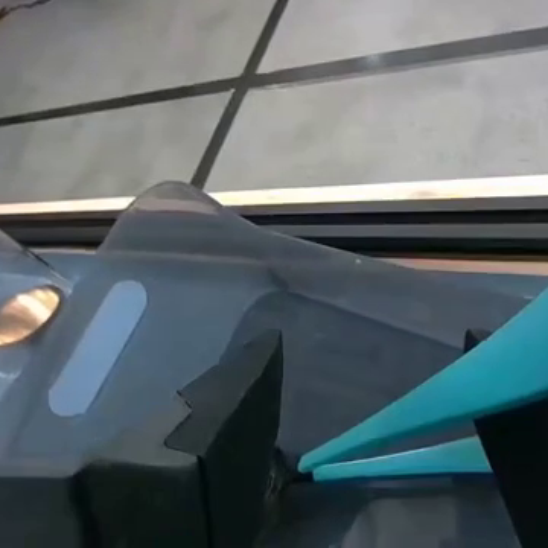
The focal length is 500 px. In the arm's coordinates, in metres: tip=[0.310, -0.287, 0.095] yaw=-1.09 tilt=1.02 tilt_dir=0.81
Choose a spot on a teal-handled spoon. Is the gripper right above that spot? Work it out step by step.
Teal-handled spoon: at (524, 373)
Where the gripper would land: (478, 438)
Gap right in the image ≈ 0.030 m
Gap up in the image ≈ -0.017 m (as if seen from straight overhead; perspective puts the point's pixel above the landing spot)
Image right, in the arm's axes = (cos(yaw), sin(yaw)) = (cos(-1.09), sin(-1.09)) = (0.462, -0.887)
Image up, in the arm's axes = (-sin(yaw), cos(yaw)) = (0.887, 0.462)
Move = gap right * image right + gap up * image up = 0.030 * (0.462, -0.887) + (-0.017) * (0.887, 0.462) = (-0.001, -0.034) m
Target = tip + move = (0.310, -0.287) + (-0.001, -0.034) = (0.309, -0.321) m
Length of the move = sqrt((-0.001)^2 + (-0.034)^2) = 0.034 m
Lined up (within 0.02 m)? 0.034 >= 0.02, so no
